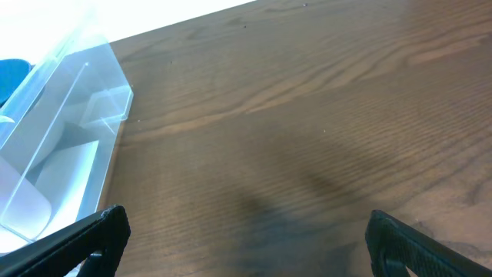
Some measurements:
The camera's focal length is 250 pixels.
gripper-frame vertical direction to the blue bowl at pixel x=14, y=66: up
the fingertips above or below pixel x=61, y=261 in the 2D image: above
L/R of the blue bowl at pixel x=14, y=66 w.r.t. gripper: left
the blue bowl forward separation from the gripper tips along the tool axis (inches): 9.9
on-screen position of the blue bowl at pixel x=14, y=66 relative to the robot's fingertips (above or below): above
